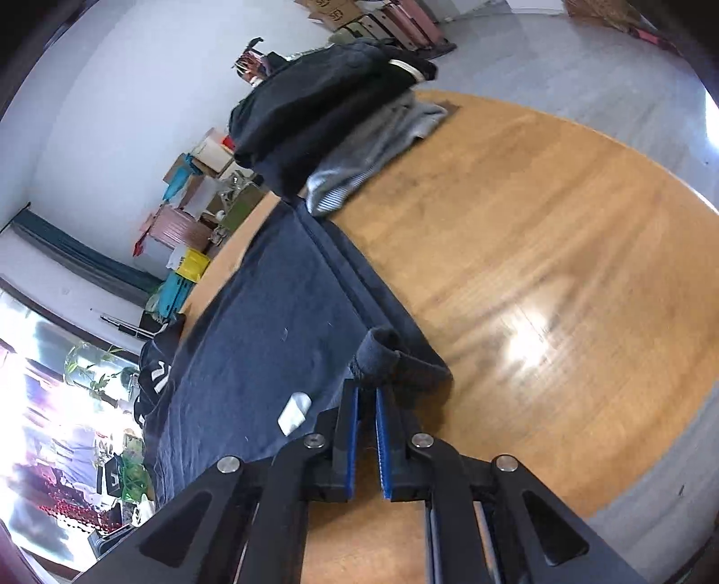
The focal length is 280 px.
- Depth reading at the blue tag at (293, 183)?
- not found
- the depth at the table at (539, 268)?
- about 0.145 m
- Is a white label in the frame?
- yes
